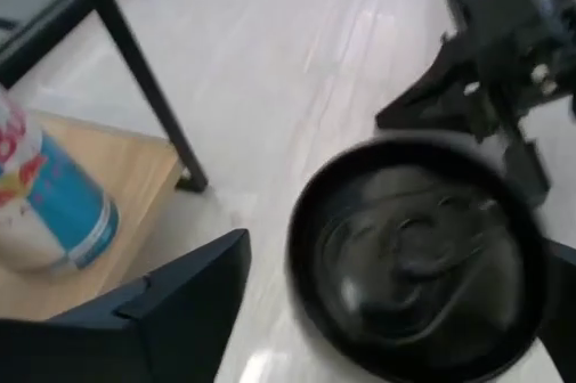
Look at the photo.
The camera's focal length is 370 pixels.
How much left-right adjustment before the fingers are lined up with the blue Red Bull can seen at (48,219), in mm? Left 133mm.
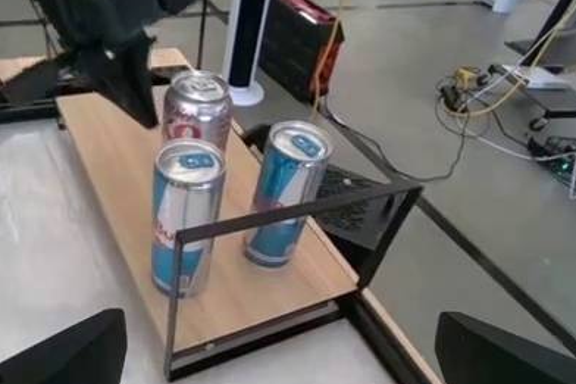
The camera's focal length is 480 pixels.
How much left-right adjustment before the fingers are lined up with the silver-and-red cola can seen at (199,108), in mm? Left 46mm.
